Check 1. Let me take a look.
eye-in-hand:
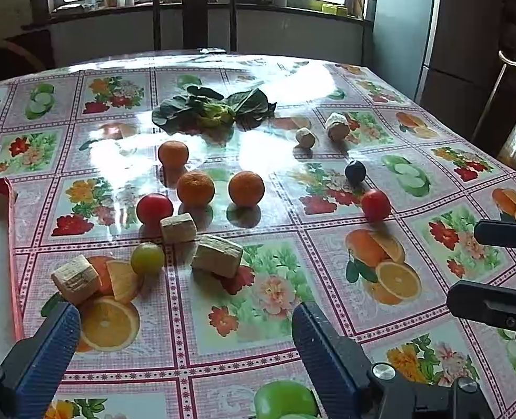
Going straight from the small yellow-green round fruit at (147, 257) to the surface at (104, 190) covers 12.9 centimeters.
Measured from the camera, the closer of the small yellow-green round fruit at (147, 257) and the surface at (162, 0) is the small yellow-green round fruit at (147, 257).
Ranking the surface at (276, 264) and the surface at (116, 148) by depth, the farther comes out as the surface at (116, 148).
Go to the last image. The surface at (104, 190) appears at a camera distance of 31.5 centimeters.
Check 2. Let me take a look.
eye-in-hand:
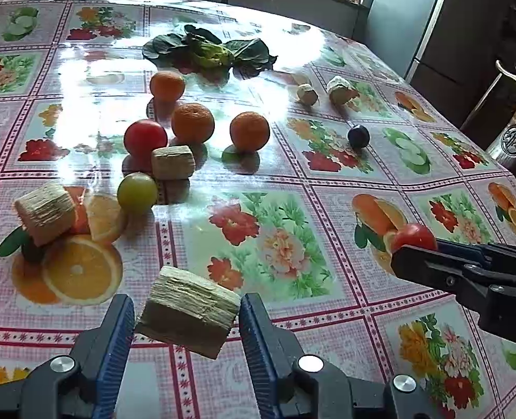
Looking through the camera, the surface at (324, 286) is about 20.7 centimeters away.
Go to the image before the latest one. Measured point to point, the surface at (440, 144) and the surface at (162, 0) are 140.1 centimeters apart.
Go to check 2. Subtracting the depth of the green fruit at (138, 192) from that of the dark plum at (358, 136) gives 16.6 centimeters.
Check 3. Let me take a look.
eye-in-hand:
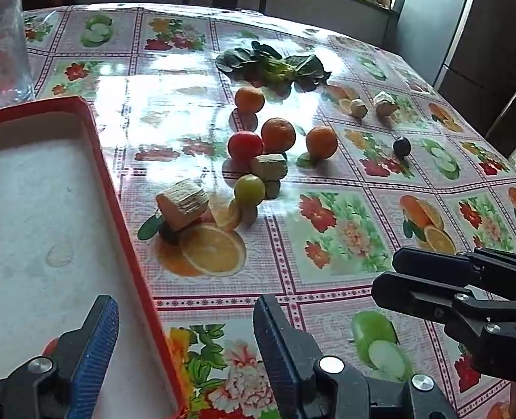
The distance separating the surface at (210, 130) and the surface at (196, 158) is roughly 5.1 centimeters.
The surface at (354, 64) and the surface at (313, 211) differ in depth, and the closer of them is the surface at (313, 211).
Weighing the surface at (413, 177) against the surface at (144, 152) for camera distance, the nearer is the surface at (144, 152).
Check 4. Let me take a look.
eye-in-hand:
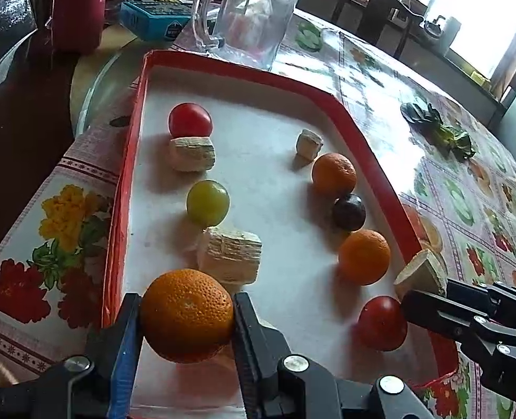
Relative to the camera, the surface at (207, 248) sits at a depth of 15.5 centimeters.
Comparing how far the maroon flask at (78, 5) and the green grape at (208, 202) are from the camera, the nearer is the green grape.
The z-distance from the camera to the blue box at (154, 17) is 33.7 centimeters.
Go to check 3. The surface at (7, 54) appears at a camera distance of 23.4 centimeters.
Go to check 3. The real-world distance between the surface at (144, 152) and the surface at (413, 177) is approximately 32.5 centimeters.
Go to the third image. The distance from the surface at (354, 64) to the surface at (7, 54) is 56.1 centimeters.
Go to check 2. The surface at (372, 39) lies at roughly 157.6 centimeters from the camera.
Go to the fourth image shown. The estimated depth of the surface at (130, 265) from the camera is 15.6 centimeters.
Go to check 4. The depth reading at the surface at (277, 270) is 19.3 centimeters.
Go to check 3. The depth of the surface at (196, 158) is 29.5 centimeters.
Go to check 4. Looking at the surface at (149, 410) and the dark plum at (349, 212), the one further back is the dark plum at (349, 212).
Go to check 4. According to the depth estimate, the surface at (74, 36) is 32.3 centimeters from the camera.
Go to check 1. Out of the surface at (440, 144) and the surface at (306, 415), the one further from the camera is the surface at (440, 144).
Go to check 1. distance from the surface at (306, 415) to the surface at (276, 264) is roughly 12.9 centimeters
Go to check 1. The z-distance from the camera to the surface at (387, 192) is 38.0 centimeters.
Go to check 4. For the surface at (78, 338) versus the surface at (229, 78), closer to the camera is the surface at (78, 338).
